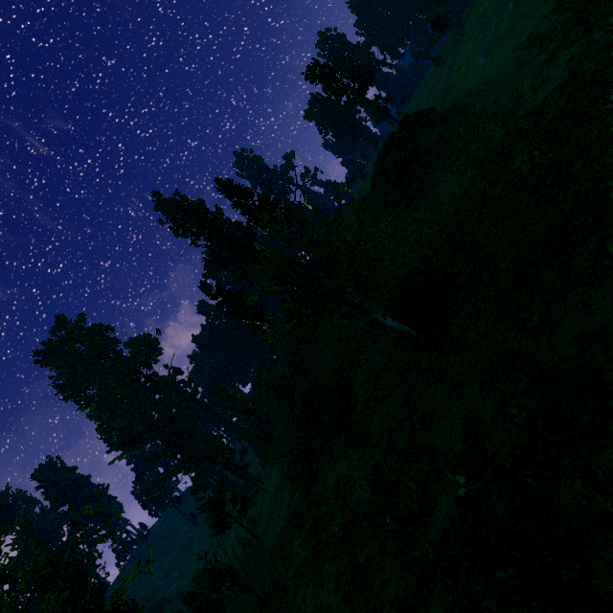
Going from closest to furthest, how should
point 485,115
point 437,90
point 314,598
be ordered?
point 314,598 → point 485,115 → point 437,90

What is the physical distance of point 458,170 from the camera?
23.1m

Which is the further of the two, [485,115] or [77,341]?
[77,341]

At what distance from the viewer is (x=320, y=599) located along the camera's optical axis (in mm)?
13711

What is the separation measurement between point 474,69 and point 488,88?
73.6 feet

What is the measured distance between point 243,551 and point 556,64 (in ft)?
220

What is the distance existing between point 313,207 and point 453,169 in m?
15.0

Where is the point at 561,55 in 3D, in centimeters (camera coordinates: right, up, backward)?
(1556, 1533, -1869)

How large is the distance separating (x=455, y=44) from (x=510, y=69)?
4359 cm

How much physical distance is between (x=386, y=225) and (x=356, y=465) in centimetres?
2066

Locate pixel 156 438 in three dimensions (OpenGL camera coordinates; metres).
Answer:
(-34.20, -30.05, -69.94)

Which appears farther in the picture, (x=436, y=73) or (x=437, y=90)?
(x=436, y=73)

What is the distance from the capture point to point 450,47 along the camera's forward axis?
5981 cm

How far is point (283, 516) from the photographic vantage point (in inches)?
1329

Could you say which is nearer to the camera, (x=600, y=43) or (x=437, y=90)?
(x=600, y=43)

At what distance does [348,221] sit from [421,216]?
9.00 metres

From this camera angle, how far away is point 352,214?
14.3m

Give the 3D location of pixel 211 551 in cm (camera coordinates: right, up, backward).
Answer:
(-2103, -5399, -6762)

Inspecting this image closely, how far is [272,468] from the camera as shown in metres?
57.5

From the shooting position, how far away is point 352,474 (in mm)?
18484

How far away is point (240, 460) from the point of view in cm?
6494

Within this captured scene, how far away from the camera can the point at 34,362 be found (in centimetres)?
7812

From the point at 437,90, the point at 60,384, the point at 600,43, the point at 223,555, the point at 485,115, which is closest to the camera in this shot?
the point at 600,43
